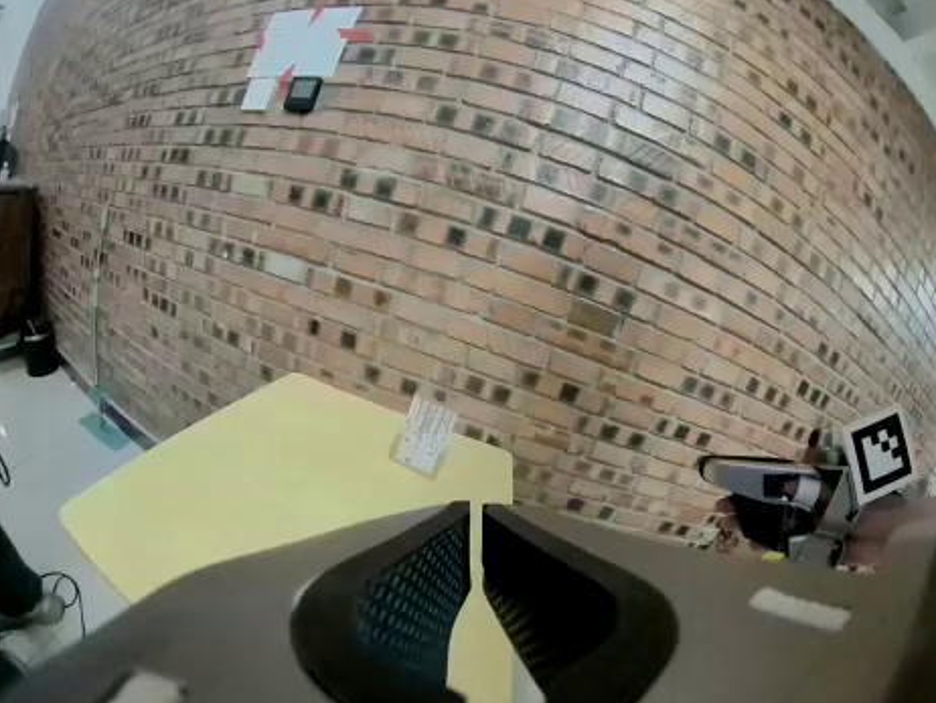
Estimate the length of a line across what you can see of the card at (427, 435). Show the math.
Real size ~ 9.5 cm
Opposite edges: (403, 426), (448, 444)
Apparent size = sqrt((448 - 403)**2 + (444 - 426)**2) = 48 px
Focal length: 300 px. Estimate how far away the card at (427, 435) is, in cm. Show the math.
Depth = focal length * real size / apparent size = 300 * 9.5 / 48 = 59.4 cm
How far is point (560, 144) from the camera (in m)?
0.544
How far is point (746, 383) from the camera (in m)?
0.636
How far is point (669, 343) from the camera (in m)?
0.635
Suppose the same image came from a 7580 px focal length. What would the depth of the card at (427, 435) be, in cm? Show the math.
Depth = focal length * real size / apparent size = 7580 * 9.5 / 48 = 1500.2 cm
